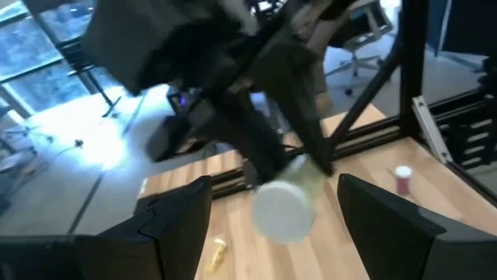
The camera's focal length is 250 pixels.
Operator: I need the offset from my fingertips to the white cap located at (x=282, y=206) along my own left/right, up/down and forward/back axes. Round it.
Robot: 0.00 meters right, 0.00 meters down, 0.01 meters back
